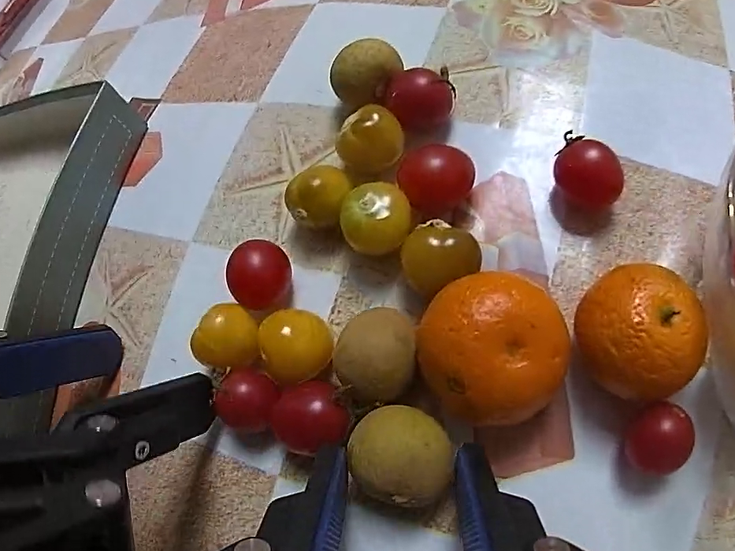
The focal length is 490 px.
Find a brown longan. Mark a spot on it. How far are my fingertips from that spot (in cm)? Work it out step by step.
Where the fingertips would meet: at (402, 471), depth ≈ 12.9 cm
Brown longan: at (401, 456), depth ≈ 11.4 cm
Ahead = object depth - fingertip depth = 11.4 - 12.9 = -1.5 cm
Right of the fingertips ≈ 0.0 cm
Down from the fingertips ≈ -0.8 cm
Total distance = √(ahead² + right² + down²) = √((-1.5)² + 0.0² + (-0.8)²) = 1.7 cm
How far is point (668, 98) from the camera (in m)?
0.151
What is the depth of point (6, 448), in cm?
7.5
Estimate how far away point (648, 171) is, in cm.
14.6
